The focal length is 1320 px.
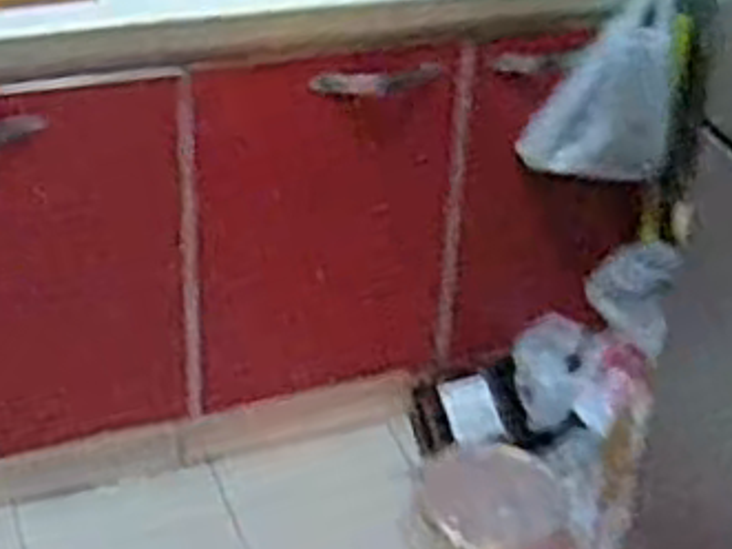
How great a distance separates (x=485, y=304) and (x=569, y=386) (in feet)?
0.634

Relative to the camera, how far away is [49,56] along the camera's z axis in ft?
5.001

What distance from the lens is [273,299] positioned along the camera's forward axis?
1763 millimetres

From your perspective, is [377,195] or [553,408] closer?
[377,195]

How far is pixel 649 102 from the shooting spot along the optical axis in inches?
67.93

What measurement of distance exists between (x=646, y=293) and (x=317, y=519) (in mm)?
543

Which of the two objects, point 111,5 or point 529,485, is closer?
point 111,5

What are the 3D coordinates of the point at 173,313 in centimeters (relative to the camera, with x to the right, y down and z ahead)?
(-24.3, 4.8, 172.5)

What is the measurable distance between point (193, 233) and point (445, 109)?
352 millimetres

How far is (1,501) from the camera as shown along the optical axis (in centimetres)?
173.8

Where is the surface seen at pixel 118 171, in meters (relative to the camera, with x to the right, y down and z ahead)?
(-0.295, -0.125, 1.617)

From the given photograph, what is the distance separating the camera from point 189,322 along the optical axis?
5.717 ft

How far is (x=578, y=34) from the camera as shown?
1.689m

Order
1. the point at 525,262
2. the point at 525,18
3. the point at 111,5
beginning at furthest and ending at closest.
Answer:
the point at 525,262 → the point at 525,18 → the point at 111,5

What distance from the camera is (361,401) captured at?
6.131 ft

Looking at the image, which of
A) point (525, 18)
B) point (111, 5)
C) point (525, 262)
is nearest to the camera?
point (111, 5)

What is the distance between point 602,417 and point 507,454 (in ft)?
0.969

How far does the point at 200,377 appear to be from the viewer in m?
1.783

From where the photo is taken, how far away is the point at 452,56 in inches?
64.48

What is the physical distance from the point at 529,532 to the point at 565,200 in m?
0.471

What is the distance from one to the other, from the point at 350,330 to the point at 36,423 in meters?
0.416

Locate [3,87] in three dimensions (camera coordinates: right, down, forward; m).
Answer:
(-0.408, -0.213, 1.527)
